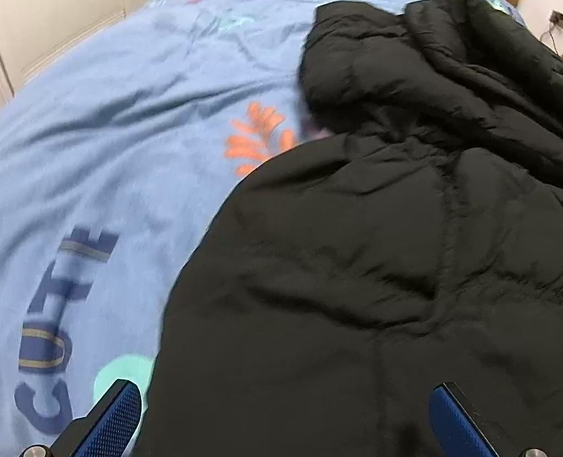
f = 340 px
In this photo, of pixel (127, 230) and the large black puffer jacket at (416, 295), the more distant one is pixel (127, 230).
From where the picture was taken, the bed at (85, 174) is about 10.9 inches away.
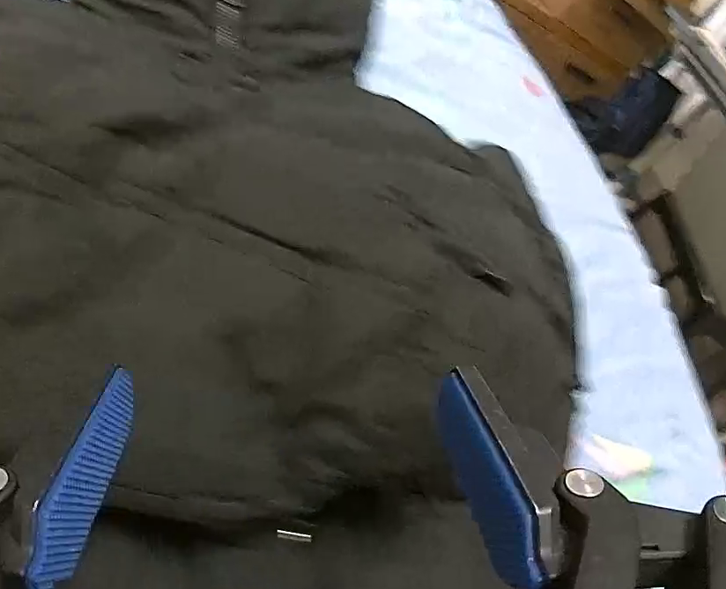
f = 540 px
In this photo, of pixel (602, 276) and the black hooded jacket at (150, 231), the more distant one is pixel (602, 276).
From where the picture was taken, pixel (311, 300) is about 9.3 inches away.
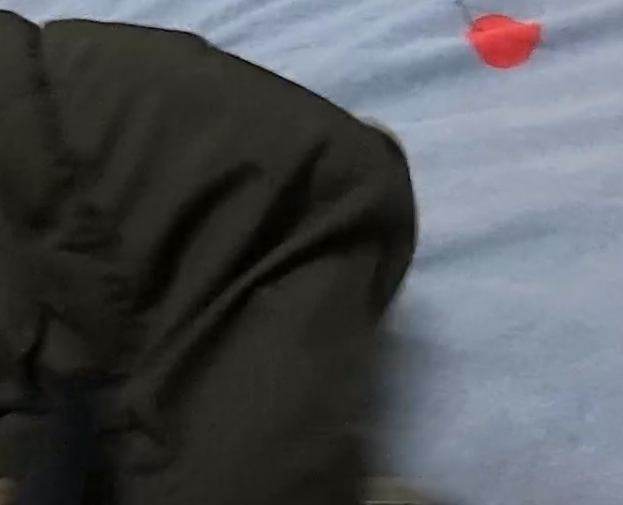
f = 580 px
In this photo, of the duvet at (569, 212) and pixel (217, 80), the more distant one is the duvet at (569, 212).
From where the picture was taken, pixel (106, 301) is about 5.0 inches away.
